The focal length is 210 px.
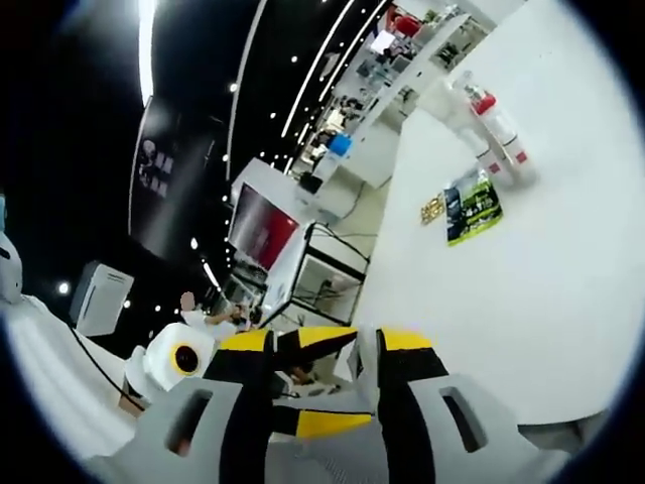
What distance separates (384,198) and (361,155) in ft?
2.193

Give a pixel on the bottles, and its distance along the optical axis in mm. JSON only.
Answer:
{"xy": [492, 126], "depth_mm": 176}

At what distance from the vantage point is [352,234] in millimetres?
3178

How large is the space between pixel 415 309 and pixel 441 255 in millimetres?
101

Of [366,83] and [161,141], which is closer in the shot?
[161,141]

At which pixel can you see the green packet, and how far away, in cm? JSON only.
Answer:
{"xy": [472, 207], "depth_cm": 29.9}

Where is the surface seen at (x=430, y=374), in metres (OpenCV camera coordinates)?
(0.040, 0.052, 0.061)

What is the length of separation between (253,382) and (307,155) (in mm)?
5104

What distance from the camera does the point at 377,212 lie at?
2.719 meters

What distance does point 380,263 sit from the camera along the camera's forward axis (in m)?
0.513

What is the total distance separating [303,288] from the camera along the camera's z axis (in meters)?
2.359

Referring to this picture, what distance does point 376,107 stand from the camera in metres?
2.684

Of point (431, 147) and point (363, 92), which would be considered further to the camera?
point (363, 92)

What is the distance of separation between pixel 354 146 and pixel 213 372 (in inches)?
117.12

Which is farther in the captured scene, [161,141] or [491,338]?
[161,141]

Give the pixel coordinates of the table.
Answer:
(564, 262)

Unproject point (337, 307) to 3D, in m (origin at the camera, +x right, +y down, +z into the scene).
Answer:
(0.135, 0.736, 2.196)

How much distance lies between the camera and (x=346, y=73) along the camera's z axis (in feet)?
13.267

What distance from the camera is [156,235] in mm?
642

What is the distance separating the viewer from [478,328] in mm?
192
